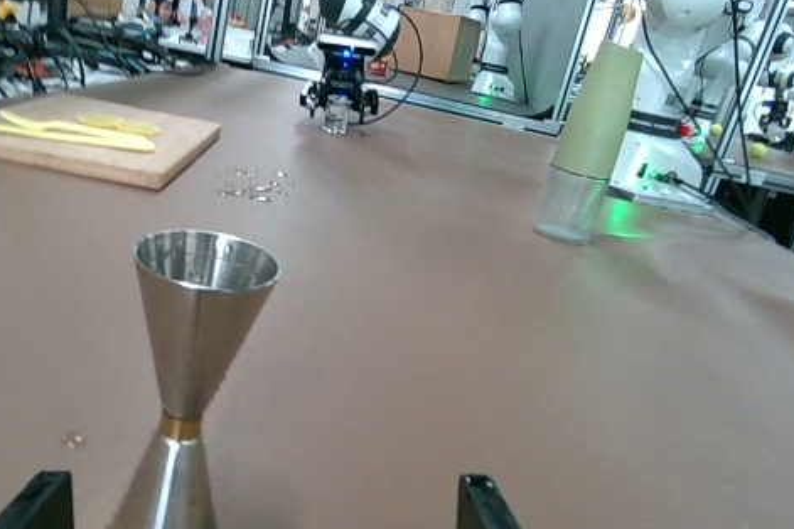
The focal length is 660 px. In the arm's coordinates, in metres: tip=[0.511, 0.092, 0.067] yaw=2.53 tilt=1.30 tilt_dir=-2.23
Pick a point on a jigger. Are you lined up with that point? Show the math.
Jigger: at (159, 514)
Where the gripper would land if lowered straight down: below the picture
Error right in the picture ≈ -0.033 m
Error up in the picture ≈ 0.052 m
Picture right, in the arm's axes = (cos(yaw), sin(yaw)) = (cos(2.53), sin(2.53)) = (-0.819, 0.574)
Picture up, in the arm's axes = (-sin(yaw), cos(yaw)) = (-0.574, -0.819)
Move = error right × picture right + error up × picture up = -0.033 × (-0.819, 0.574) + 0.052 × (-0.574, -0.819) = (-0.003, -0.062) m
New position = tip + move = (0.511, 0.092) + (-0.003, -0.062) = (0.508, 0.030) m
Length of the move = √((-0.003)² + (-0.062)²) = 0.062 m
Lined up (within 0.02 m)? 0.062 ≥ 0.02, so no
